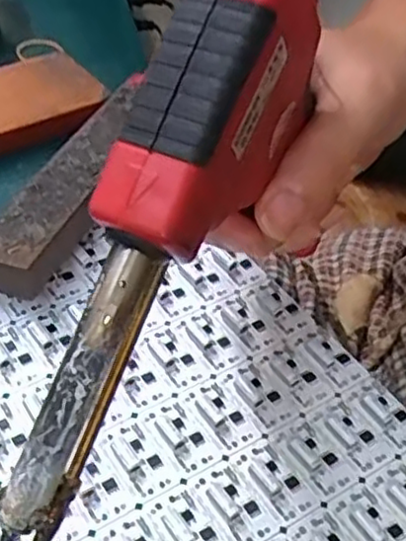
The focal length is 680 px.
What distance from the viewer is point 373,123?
0.775 feet

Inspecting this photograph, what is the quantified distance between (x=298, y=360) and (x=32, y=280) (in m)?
0.12

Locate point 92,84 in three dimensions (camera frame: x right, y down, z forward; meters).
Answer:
(-0.067, -0.110, 0.423)

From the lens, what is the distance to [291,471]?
0.847 feet

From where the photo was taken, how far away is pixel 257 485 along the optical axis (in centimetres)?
25.2

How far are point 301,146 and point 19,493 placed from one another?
0.14 metres

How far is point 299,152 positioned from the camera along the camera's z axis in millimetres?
228

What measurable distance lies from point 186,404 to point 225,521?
0.05m

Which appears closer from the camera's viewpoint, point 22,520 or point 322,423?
point 22,520

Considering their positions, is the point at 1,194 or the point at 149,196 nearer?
the point at 149,196

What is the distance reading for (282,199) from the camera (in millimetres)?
228

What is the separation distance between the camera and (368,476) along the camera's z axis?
26.1 cm

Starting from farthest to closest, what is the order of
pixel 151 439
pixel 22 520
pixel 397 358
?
1. pixel 397 358
2. pixel 151 439
3. pixel 22 520

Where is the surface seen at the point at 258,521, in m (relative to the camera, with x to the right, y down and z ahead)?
(0.020, 0.092, 0.242)

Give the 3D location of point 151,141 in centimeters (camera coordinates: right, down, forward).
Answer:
(-1.4, -3.3, 18.3)

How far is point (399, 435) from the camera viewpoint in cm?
27.7

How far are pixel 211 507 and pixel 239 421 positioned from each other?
0.136ft

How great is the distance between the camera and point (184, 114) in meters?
0.18

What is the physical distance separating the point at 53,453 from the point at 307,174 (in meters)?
0.12

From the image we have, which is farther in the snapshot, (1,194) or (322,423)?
(1,194)

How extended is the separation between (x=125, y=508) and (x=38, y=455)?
0.07m

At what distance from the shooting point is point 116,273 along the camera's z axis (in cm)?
18.7

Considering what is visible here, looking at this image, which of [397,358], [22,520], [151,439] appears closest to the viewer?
[22,520]
